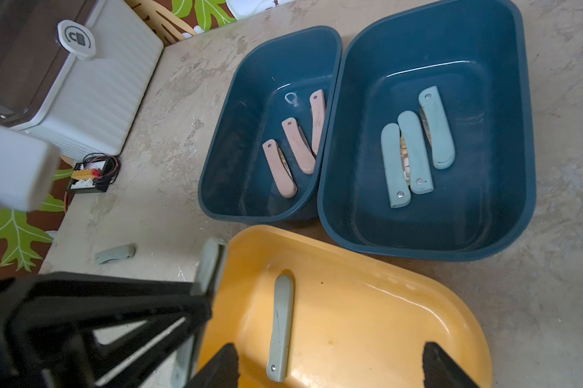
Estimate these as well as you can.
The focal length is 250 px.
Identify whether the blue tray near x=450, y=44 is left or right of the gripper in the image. right
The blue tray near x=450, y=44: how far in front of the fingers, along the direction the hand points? 263 millimeters
